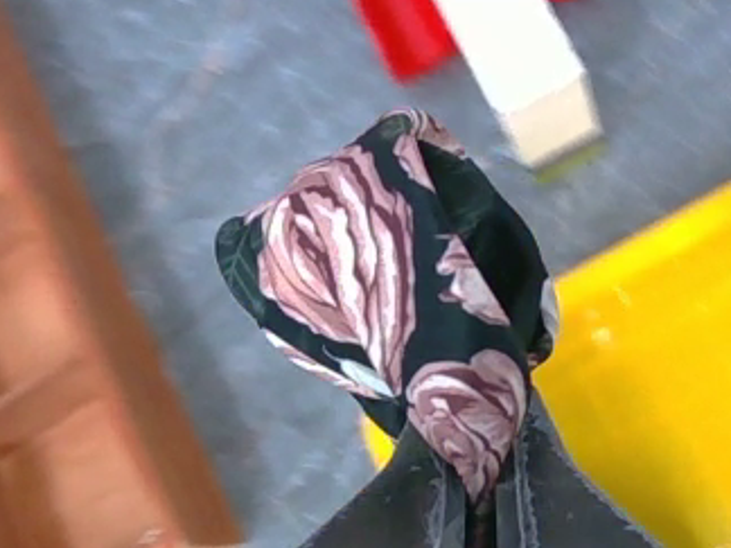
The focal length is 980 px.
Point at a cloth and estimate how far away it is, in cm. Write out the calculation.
Position in the image: (384, 269)
Edge pixels: (303, 169), (518, 427)
Span in the image = sqrt((518 - 303)**2 + (427 - 169)**2) = 336 px
Real span ~ 4.2 cm
Distance from the camera = focal length * real span / span in the image = 980 * 4.2 / 336 = 12.2 cm
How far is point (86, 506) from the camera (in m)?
0.406
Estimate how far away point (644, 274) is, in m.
0.325
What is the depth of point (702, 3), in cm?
40.3
